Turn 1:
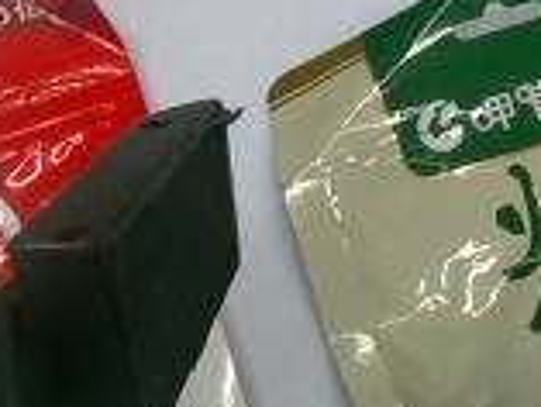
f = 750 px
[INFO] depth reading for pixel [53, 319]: 8.1 cm
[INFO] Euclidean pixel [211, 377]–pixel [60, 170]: 6.7 cm
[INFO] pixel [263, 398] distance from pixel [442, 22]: 10.2 cm
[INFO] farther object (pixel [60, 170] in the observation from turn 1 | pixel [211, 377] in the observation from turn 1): pixel [60, 170] in the observation from turn 1
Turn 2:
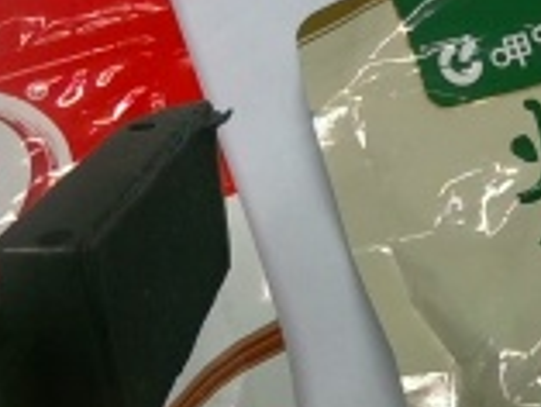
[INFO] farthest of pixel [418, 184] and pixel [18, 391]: pixel [418, 184]
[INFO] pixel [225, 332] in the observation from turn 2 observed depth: 16.6 cm
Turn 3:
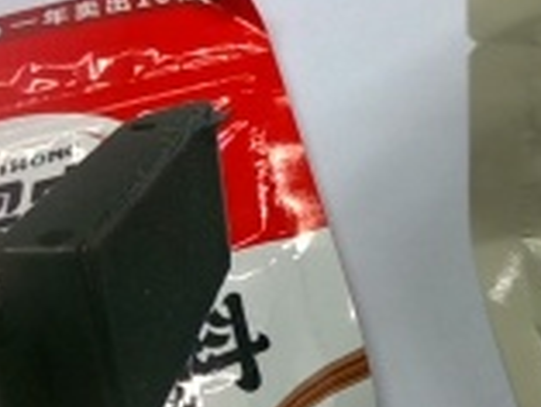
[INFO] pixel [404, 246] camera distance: 19.0 cm
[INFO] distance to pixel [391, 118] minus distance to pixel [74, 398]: 13.0 cm
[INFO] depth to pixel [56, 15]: 24.4 cm
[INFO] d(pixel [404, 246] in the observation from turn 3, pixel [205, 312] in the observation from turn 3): 9.4 cm
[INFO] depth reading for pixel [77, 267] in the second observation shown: 7.8 cm
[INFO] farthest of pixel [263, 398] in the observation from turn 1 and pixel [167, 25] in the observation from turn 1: pixel [167, 25] in the observation from turn 1
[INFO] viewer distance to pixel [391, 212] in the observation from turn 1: 17.8 cm
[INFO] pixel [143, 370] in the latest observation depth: 8.8 cm
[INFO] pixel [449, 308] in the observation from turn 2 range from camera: 16.6 cm
